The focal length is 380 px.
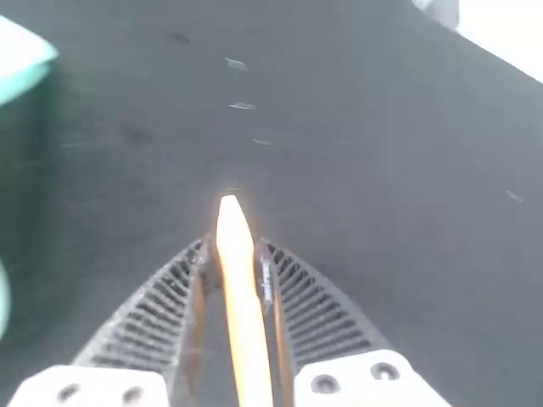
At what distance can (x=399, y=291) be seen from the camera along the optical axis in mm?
258

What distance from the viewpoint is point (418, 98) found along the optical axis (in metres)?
0.32

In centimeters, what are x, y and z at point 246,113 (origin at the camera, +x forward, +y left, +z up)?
(26.5, 2.1, 6.3)

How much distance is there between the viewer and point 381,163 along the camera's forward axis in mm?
289

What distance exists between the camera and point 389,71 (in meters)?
0.32

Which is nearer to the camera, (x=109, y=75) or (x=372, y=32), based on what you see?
(x=109, y=75)

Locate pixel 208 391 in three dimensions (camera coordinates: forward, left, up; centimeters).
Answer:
(20.3, 3.6, -9.9)

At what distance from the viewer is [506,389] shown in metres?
0.26

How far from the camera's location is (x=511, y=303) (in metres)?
0.29

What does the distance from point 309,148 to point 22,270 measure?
18.5cm

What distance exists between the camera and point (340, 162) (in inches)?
10.91

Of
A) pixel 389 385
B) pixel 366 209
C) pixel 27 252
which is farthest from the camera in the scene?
pixel 366 209

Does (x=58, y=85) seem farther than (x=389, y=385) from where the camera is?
Yes

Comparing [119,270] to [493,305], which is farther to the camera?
[493,305]

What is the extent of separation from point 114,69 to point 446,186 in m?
0.25

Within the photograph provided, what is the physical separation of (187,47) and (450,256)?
9.45 inches

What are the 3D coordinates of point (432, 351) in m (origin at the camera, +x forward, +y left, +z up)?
(0.252, -0.102, -0.097)

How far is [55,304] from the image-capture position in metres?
0.19

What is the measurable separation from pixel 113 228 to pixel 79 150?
5.1cm

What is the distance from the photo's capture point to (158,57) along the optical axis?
257 millimetres

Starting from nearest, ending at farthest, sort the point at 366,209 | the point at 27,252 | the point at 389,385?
the point at 389,385, the point at 27,252, the point at 366,209

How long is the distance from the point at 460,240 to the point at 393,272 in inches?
2.66

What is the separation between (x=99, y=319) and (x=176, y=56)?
17.4 centimetres
